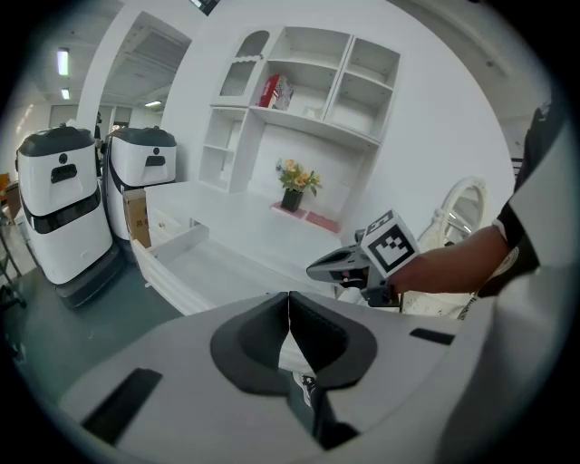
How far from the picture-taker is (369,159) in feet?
2.074

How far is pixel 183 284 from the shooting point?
242 millimetres

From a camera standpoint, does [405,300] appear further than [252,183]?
No

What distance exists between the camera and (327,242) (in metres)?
0.645

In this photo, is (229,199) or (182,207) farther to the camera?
(229,199)

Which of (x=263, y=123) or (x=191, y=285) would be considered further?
(x=263, y=123)

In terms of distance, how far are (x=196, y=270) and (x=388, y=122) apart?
1.031 metres

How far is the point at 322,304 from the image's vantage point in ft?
0.268

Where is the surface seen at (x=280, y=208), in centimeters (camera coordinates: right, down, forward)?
(-5.1, -12.3, 80.6)

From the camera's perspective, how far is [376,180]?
0.781m

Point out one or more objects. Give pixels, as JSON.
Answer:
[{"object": "red packet", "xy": [275, 91]}]

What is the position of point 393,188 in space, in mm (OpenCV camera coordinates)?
(704, -279, 767)

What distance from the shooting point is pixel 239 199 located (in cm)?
77.4

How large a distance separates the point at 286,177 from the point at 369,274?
0.627 metres

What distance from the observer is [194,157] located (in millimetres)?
1023

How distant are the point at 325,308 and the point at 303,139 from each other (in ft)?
3.252

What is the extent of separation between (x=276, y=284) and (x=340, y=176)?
30.04 inches

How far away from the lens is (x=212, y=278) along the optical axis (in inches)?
15.92
